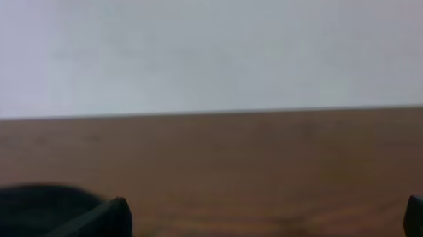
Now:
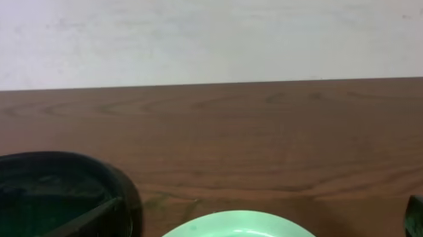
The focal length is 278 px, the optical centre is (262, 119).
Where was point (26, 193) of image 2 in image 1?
[13, 227]
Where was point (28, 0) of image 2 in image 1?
[30, 34]
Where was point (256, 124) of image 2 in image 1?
[249, 155]
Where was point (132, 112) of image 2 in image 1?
[126, 142]
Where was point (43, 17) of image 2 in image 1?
[42, 50]
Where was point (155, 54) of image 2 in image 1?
[151, 86]
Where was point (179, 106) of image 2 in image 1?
[173, 136]
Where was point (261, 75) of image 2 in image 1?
[253, 105]
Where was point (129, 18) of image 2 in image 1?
[127, 51]
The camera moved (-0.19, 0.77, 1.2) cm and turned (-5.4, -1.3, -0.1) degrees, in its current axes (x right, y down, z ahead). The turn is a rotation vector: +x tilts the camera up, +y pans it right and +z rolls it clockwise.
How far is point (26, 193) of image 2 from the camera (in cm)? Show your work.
Match in image 1: (13, 227)
Lens distortion: small
Without the rotation = (13, 227) rotated by (5.4, 1.3, 0.1) degrees = (31, 196)
Shift in x = 31 - 26 = 5 px, too small to triangulate
Depth by eye ≈ 34.1 cm
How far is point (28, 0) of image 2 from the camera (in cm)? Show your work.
Match in image 1: (30, 34)
Lens distortion: small
Without the rotation = (30, 34) rotated by (5.4, 1.3, 0.1) degrees = (33, 6)
Shift in y = 6 - 0 = 6 px, too small to triangulate
Depth by eye ≈ 52.9 cm
